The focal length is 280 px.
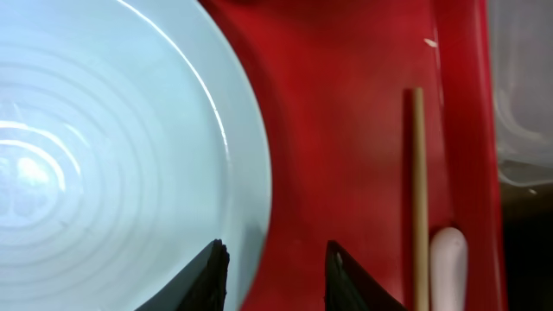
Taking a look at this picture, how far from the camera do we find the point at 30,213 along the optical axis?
10.6 centimetres

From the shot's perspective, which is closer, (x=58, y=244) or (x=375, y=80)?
(x=58, y=244)

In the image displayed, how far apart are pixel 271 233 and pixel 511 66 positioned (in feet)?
0.51

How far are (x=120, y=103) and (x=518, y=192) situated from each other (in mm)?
209

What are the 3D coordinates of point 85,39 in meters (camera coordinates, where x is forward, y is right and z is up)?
(0.103, -0.071, 0.043)

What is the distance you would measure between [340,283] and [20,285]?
0.12m

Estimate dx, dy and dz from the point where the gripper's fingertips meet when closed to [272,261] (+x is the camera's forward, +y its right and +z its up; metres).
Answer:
(0.035, -0.001, -0.015)

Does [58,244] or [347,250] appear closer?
[58,244]

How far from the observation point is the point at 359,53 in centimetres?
13.0

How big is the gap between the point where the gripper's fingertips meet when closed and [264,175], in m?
0.03

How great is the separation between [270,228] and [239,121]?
0.05 metres

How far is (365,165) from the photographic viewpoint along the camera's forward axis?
5.37 inches

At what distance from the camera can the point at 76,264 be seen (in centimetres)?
11.1

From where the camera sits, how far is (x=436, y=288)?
0.15 m

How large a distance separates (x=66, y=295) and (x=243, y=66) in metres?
0.12

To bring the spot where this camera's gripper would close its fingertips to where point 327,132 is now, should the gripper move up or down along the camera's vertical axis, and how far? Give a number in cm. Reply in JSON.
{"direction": "up", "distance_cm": 4.5}

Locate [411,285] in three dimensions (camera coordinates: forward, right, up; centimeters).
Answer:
(14.9, 7.2, -6.9)

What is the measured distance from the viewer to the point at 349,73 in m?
0.13

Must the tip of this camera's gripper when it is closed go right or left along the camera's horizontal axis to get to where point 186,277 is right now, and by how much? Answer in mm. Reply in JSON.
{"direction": "left", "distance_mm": 21}

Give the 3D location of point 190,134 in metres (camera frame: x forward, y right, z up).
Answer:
(0.114, -0.035, 0.009)

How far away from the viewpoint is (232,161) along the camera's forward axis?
0.12 m

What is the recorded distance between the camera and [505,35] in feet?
0.48

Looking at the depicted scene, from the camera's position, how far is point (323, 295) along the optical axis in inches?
5.44

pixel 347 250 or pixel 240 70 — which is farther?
pixel 347 250

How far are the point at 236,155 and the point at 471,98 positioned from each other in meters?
0.11
